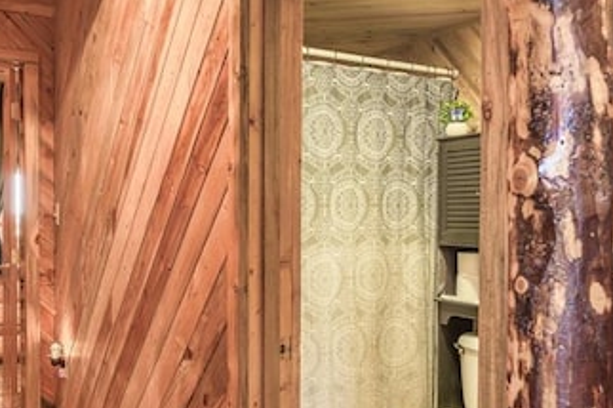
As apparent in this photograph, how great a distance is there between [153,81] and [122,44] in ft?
1.54

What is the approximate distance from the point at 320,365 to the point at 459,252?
94cm

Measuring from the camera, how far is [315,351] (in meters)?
3.32

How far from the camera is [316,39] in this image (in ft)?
15.0

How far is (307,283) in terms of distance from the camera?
332 cm

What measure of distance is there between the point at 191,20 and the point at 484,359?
1.56 m

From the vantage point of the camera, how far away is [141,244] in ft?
8.96

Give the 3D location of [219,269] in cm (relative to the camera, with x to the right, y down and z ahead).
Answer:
(-26, 20, 209)

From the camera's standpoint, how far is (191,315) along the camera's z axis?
7.52 ft

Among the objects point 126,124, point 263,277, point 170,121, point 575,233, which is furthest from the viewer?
point 126,124

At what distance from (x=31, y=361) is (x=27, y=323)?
219mm

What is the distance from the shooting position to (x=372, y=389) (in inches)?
137

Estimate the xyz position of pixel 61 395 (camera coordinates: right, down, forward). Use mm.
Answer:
(-1375, 1079, 3987)

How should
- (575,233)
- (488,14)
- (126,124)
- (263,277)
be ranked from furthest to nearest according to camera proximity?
(126,124)
(263,277)
(488,14)
(575,233)

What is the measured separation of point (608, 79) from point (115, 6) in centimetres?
255

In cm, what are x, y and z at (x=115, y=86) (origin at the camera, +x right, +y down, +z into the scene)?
(-82, -50, 308)

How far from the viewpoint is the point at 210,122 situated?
2.16m

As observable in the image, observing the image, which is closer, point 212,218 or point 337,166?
point 212,218

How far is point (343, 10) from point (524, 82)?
3.13 meters

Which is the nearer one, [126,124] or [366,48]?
[126,124]

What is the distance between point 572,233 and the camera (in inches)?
39.9

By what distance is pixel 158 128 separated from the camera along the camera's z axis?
2.58 meters
